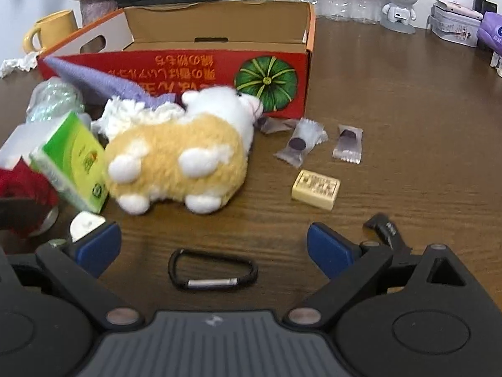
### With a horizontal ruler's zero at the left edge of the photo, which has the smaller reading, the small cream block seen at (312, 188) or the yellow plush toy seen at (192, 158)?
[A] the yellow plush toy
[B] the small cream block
[A] the yellow plush toy

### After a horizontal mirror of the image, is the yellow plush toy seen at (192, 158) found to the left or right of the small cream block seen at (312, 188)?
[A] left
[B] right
[B] right

